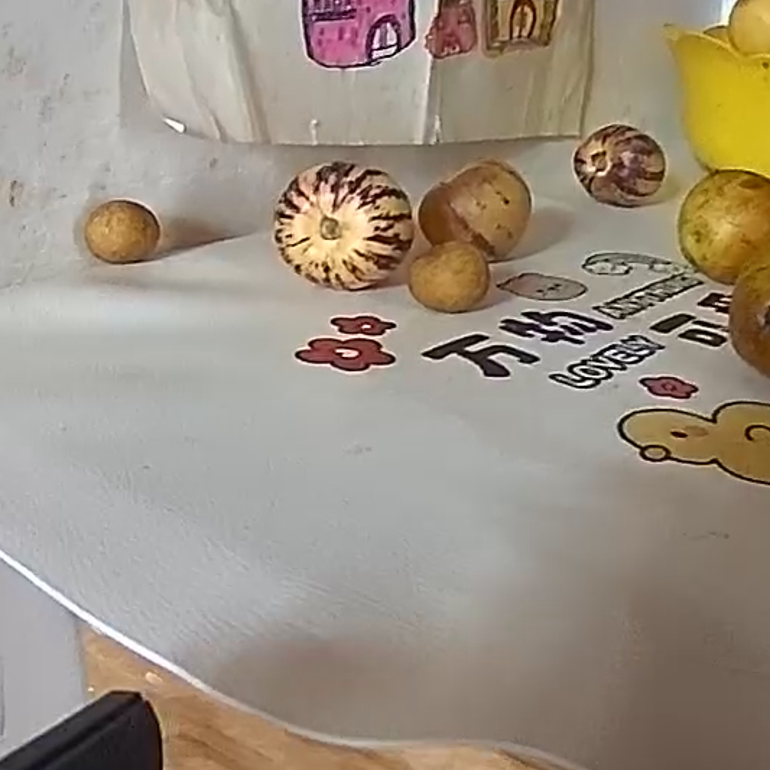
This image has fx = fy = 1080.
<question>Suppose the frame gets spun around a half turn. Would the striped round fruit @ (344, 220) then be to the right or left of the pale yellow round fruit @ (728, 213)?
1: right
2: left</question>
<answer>1</answer>
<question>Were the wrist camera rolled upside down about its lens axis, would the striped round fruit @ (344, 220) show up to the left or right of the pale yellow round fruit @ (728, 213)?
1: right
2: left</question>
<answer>1</answer>
